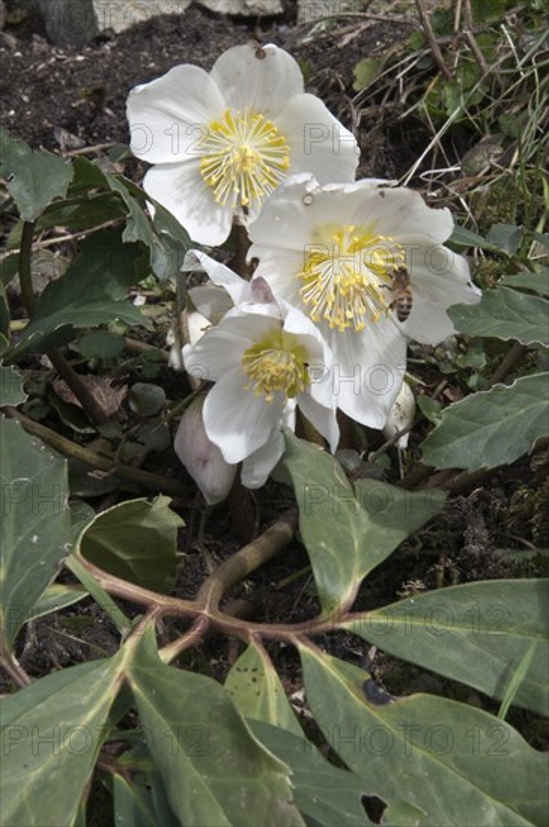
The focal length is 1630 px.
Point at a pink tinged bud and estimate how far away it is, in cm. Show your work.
Position in the image: (203, 456)
Edges: (185, 411), (220, 501)
Apparent size = √((220 − 185)² + (501 − 411)²) = 97 px
Actual size ≈ 2.7 cm
Depth = focal length × actual size / apparent size = 1630 × 2.7 / 97 = 45.4 cm
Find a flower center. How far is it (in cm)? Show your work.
Position in the image: (351, 277)
Edges: (315, 321), (382, 236)
Apparent size = √((382 − 315)² + (321 − 236)²) = 108 px
Actual size ≈ 2.9 cm
Depth = focal length × actual size / apparent size = 1630 × 2.9 / 108 = 43.8 cm
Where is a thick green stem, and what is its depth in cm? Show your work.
Position in the image: (247, 561)
Edges: (199, 603), (297, 518)
Apparent size = √((297 − 199)² + (603 − 518)²) = 130 px
Actual size ≈ 3.6 cm
Depth = focal length × actual size / apparent size = 1630 × 3.6 / 130 = 45.1 cm
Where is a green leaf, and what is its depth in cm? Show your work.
Position in the image: (471, 635)
Edges: (345, 624), (546, 647)
Apparent size = √((546 − 345)² + (647 − 624)²) = 202 px
Actual size ≈ 4.8 cm
Depth = focal length × actual size / apparent size = 1630 × 4.8 / 202 = 38.7 cm
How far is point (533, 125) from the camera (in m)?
0.579
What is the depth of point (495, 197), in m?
0.569
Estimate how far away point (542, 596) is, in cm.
38.8
